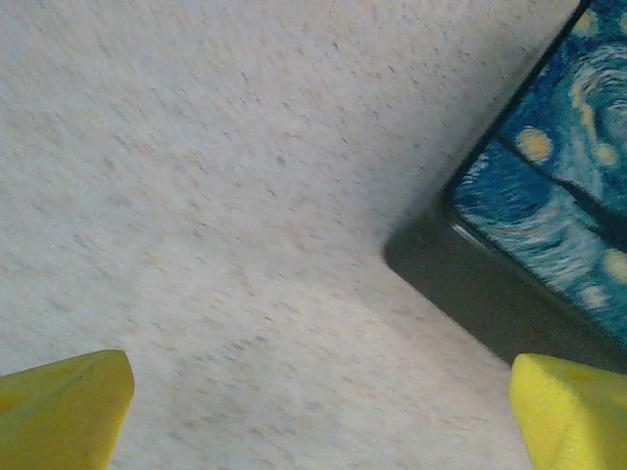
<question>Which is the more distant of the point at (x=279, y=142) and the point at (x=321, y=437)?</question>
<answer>point at (x=279, y=142)</answer>
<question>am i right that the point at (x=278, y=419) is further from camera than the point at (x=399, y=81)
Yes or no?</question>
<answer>no</answer>
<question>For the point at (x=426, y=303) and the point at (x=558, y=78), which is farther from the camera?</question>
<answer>point at (x=426, y=303)</answer>
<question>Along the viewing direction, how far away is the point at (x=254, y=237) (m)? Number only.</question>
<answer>0.225</answer>
